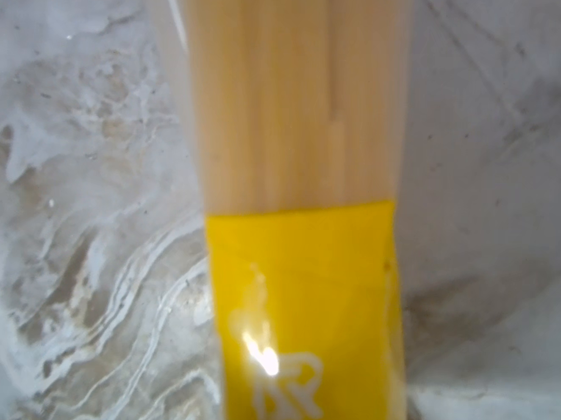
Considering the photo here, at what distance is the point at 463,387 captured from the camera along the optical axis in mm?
97

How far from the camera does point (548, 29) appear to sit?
74 mm

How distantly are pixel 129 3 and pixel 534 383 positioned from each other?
187mm

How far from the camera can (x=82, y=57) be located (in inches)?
4.40

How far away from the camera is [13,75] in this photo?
120 millimetres

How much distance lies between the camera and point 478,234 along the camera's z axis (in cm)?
8.7

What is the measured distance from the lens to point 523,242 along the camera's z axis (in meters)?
0.084

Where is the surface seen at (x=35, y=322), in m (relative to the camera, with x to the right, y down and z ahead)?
(-0.108, 0.047, 0.141)

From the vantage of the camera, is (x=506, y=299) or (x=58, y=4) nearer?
(x=506, y=299)

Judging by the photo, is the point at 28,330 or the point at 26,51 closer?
the point at 26,51

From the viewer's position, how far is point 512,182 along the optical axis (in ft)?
0.270

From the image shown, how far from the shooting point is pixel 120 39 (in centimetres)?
10.7

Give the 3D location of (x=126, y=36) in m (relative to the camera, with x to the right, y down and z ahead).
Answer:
(-0.053, -0.057, 0.106)

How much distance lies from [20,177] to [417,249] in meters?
0.157

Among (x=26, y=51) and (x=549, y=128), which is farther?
(x=26, y=51)

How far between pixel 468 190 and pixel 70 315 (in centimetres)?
16.6

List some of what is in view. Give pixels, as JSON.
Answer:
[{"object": "yellow pack", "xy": [298, 135]}]
